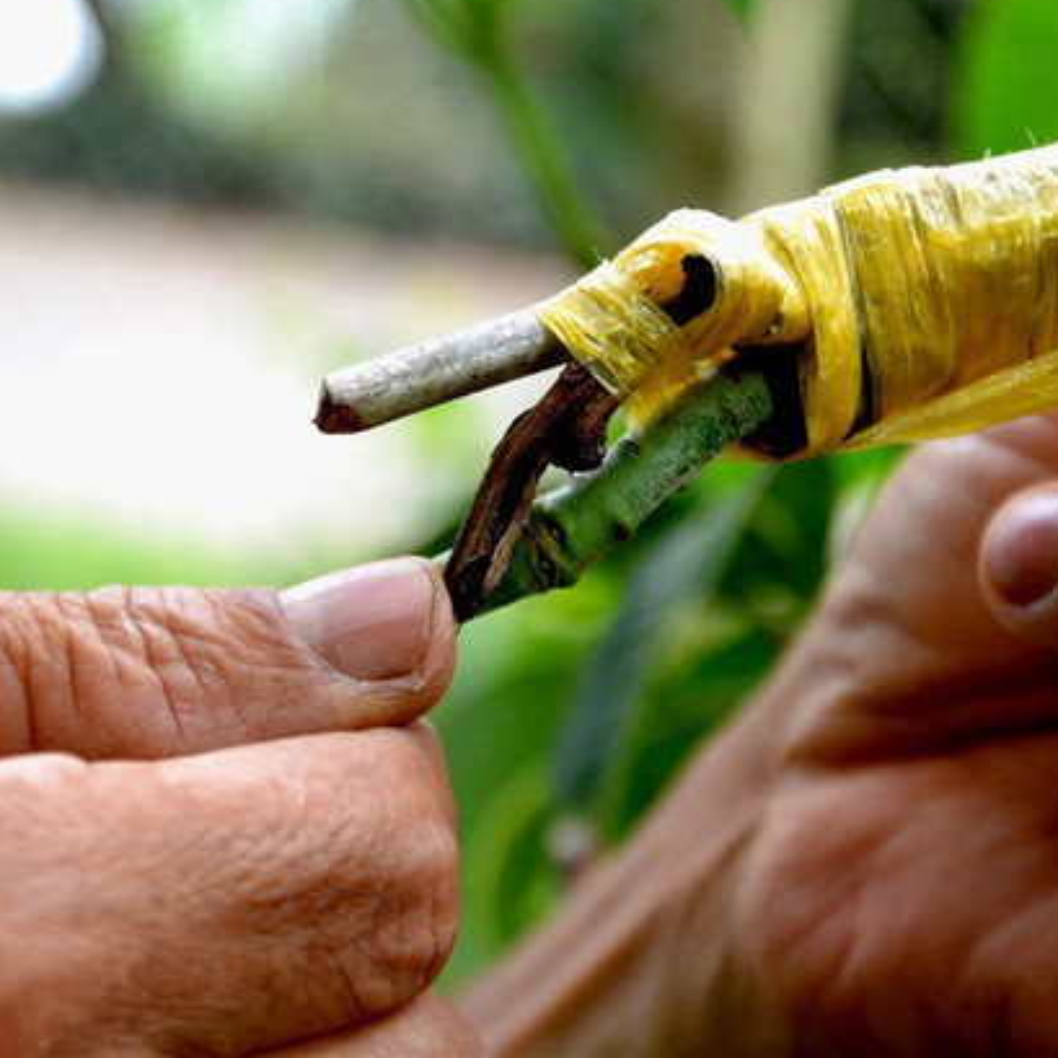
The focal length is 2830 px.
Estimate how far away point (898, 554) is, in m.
0.397
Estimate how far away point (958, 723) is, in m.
0.394
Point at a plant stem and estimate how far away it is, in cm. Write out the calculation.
Location: (629, 485)
Endpoints: (479, 609), (761, 376)
Size in the image = √((761 − 479)² + (609 − 376)²) = 366 px
True size ≈ 3.8 cm
Distance from the camera = focal length × true size ÷ size in the image = 2830 × 3.8 ÷ 366 = 29.4 cm
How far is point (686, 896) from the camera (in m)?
0.443
